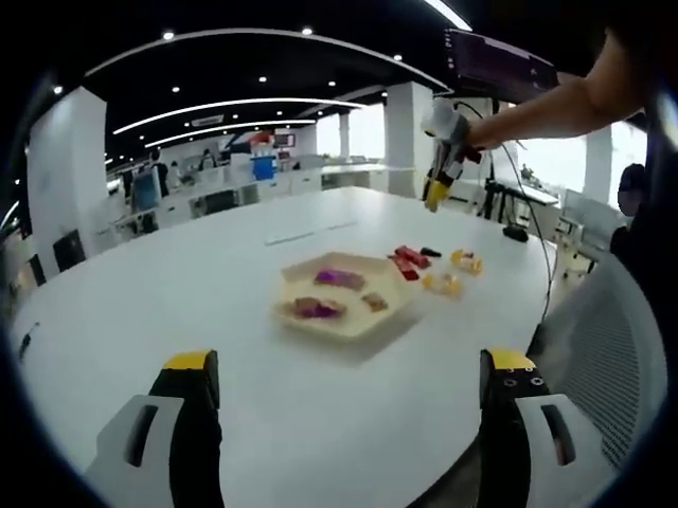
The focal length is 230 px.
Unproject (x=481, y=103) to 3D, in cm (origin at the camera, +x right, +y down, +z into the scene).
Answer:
(285.4, -326.1, 326.3)

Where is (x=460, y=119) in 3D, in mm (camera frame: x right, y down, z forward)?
(205, -249, 311)

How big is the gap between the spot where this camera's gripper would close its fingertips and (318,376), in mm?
132

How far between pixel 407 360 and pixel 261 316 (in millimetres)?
218

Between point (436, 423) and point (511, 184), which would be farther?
point (511, 184)

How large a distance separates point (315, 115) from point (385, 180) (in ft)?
12.92

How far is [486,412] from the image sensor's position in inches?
2.30

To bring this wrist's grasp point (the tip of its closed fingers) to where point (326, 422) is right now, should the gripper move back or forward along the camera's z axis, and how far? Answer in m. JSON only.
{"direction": "forward", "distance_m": 0.046}

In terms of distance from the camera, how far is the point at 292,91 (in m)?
4.14

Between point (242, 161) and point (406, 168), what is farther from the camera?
point (406, 168)

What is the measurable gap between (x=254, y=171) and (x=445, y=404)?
2691 millimetres

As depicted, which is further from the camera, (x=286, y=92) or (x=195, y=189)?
(x=286, y=92)

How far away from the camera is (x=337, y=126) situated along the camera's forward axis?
5.39 m

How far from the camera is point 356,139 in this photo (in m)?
5.30

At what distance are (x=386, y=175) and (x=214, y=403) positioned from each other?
3.65 meters

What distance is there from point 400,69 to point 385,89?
796mm

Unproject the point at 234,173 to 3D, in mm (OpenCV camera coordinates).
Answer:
(-1254, -935, 2154)

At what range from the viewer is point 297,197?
113.1cm

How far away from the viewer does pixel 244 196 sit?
8.854 feet

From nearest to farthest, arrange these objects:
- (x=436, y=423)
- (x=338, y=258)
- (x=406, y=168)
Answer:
(x=436, y=423) < (x=338, y=258) < (x=406, y=168)

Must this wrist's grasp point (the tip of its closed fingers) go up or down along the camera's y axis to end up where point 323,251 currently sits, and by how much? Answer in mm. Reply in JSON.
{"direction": "up", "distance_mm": 63}

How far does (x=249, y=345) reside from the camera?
0.853 feet

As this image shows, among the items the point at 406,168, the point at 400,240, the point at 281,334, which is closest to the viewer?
the point at 281,334

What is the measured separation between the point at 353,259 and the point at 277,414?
0.983ft

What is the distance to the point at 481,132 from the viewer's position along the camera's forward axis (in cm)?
30.9

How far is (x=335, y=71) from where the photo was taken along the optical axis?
334.4cm

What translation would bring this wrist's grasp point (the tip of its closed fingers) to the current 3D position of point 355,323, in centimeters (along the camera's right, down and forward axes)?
(1.4, 4.0, 17.2)
